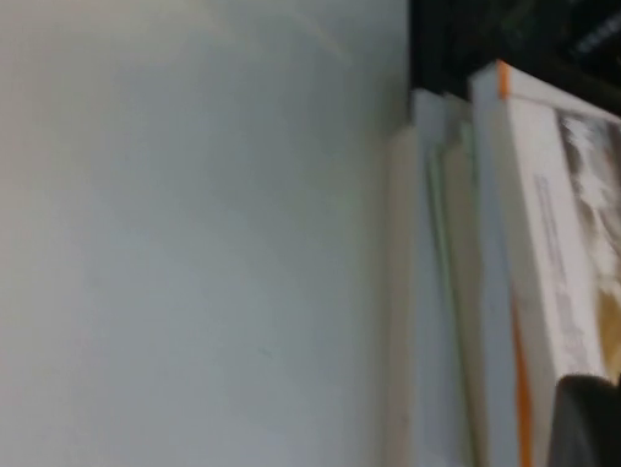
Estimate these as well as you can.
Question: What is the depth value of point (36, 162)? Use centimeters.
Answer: 28.9 cm

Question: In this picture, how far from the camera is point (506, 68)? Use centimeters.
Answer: 32.9 cm

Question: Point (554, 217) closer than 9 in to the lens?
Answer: no

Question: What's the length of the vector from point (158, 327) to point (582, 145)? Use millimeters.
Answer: 204 mm

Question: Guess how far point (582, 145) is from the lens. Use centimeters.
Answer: 33.7 cm

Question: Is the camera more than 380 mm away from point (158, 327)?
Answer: no

